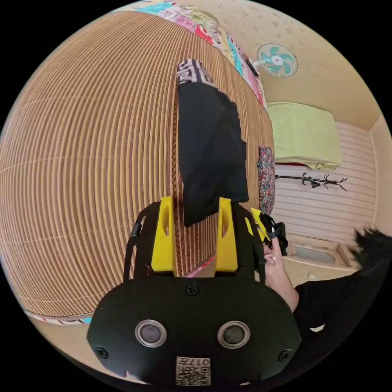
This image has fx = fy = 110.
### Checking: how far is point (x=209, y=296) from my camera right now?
4.3 centimeters

